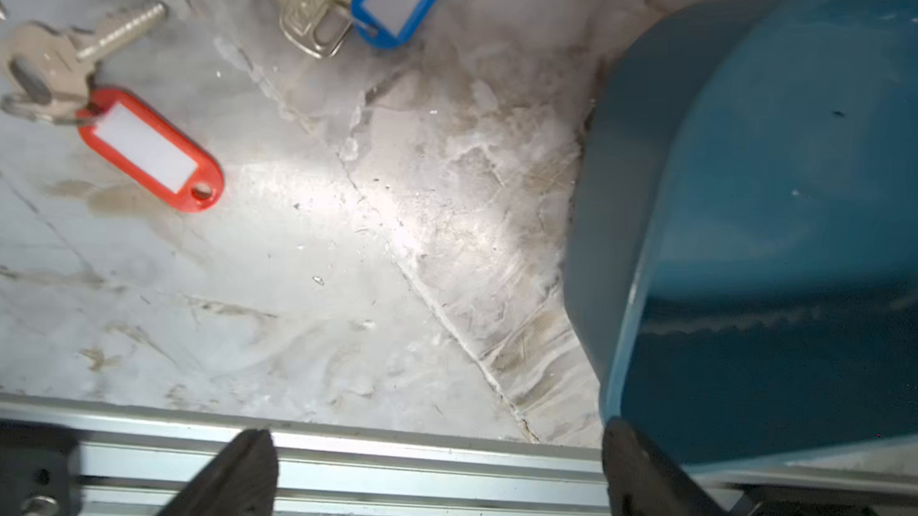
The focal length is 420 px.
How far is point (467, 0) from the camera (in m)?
0.14
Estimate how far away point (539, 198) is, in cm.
18.1
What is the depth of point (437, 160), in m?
0.17
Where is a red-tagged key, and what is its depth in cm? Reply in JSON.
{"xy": [131, 137], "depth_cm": 14.4}
